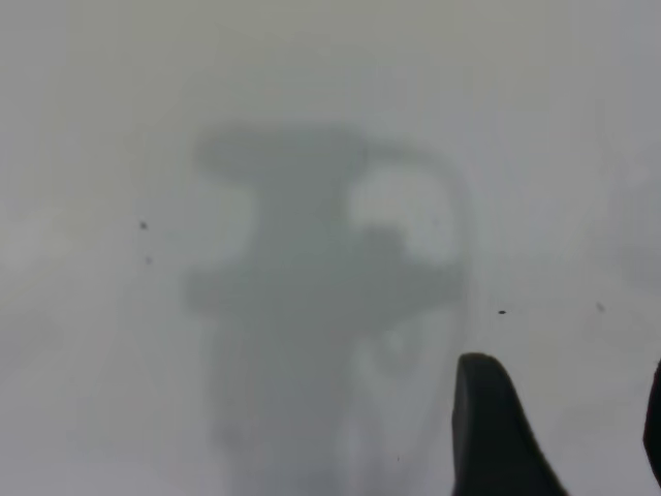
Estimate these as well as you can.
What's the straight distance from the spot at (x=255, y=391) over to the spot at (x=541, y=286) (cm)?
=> 18
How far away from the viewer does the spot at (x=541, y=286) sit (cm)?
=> 38
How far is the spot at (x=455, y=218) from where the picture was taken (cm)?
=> 38
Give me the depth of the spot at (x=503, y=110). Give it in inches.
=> 15
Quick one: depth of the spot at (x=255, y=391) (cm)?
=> 39
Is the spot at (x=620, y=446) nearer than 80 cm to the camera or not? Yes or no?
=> yes
